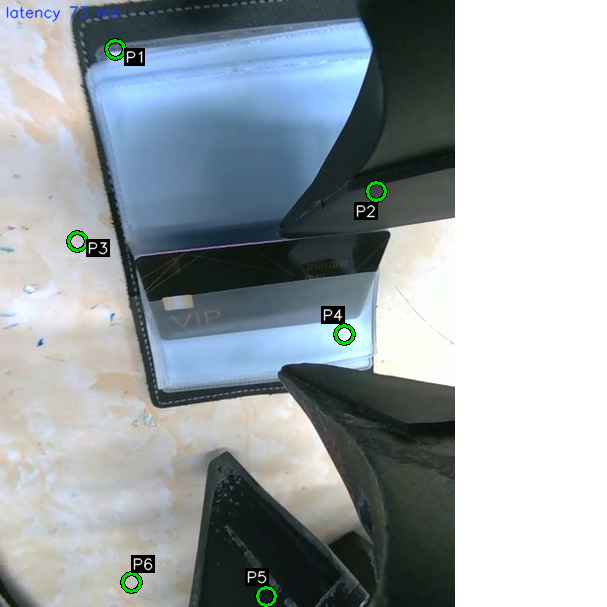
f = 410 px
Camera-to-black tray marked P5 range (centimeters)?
It's 15.6 centimeters away.

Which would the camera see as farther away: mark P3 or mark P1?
Probably mark P3.

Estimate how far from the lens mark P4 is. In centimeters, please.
Depth: 17.5 centimeters.

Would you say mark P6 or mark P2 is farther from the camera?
Probably mark P6.

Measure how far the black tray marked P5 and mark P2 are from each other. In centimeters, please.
Estimated: 15.1 centimeters.

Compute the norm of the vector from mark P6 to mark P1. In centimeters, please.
Around 28.7 centimeters.

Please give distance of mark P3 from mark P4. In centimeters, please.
Looks like 11.6 centimeters.

